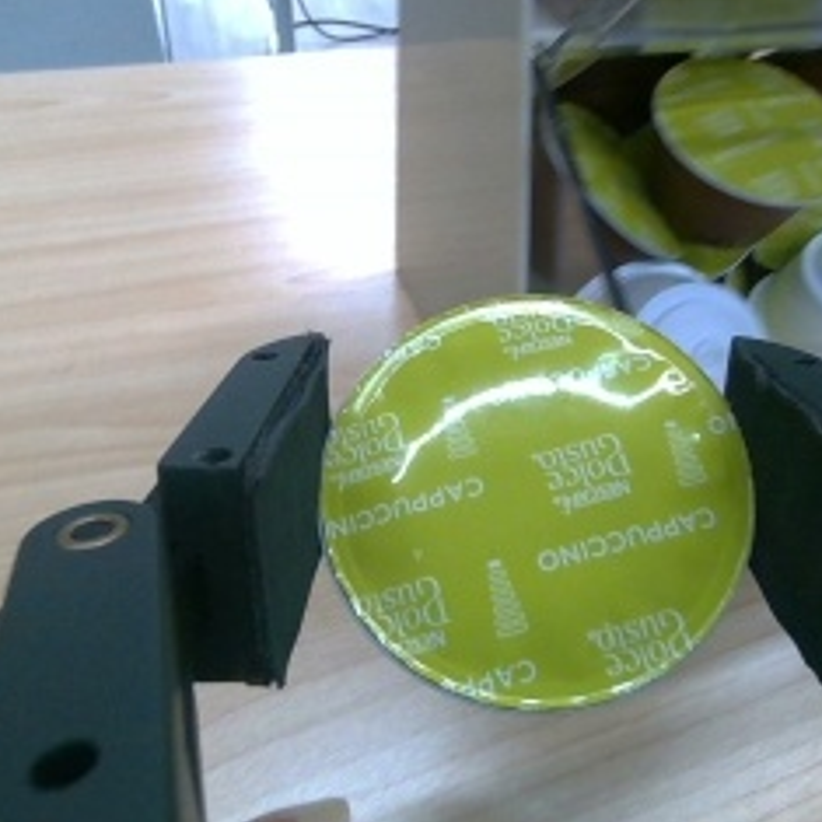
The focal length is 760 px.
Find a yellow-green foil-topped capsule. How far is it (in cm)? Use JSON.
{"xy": [536, 484], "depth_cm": 8.2}
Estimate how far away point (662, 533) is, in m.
0.083
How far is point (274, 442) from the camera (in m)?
0.079
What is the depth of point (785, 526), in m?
0.088
